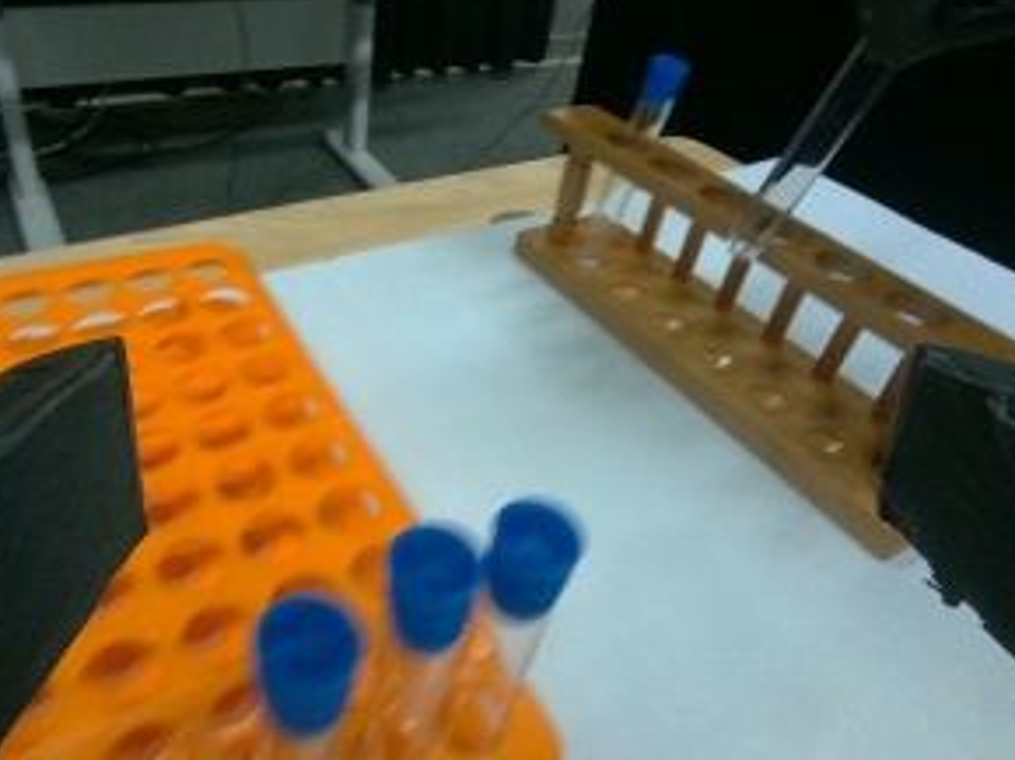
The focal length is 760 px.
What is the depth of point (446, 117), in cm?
227.7
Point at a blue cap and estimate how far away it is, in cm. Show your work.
Pixel: (306, 628)
Opposite edges: (257, 667), (355, 667)
Span in pixels = 355 - 257 = 98 px
Real span ≈ 1.4 cm
Depth = focal length * real span / span in pixels = 760 * 1.4 / 98 = 10.9 cm
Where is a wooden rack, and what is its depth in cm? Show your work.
Pixel: (768, 387)
Opposite edges: (708, 412), (811, 229)
Span in pixels = sqrt((811 - 708)^2 + (412 - 229)^2) = 210 px
Real span ≈ 8.9 cm
Depth = focal length * real span / span in pixels = 760 * 8.9 / 210 = 32.2 cm
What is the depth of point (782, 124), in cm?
123.0
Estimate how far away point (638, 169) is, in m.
0.346
